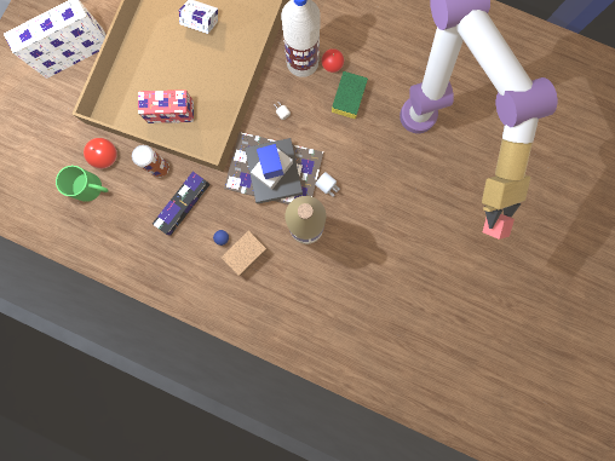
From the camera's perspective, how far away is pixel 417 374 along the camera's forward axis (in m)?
1.210

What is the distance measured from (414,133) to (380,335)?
0.539m

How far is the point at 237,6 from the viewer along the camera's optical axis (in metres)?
1.307

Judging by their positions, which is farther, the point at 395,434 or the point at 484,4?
the point at 395,434

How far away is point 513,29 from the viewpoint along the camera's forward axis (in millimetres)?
1298

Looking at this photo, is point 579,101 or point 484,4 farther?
point 579,101

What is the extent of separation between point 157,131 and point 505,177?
2.874 ft

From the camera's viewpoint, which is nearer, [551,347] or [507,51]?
[507,51]

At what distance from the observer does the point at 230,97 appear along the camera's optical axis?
4.204 feet

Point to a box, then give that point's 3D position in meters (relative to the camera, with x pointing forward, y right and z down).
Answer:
(245, 253), at (1.191, -0.156, 0.057)

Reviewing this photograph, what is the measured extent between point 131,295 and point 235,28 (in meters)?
0.774

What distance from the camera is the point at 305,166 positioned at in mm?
1254

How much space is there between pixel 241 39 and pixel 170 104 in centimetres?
28.4

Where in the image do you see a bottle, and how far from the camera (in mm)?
[302, 34], 1060 mm

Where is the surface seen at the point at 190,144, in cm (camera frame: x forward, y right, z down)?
(126.9, -31.3, -23.1)

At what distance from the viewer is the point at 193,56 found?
1294 mm

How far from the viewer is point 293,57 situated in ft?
3.884

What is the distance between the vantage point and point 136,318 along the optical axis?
3.403ft

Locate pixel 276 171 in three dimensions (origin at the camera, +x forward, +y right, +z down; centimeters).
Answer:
(112.4, -7.3, -14.1)
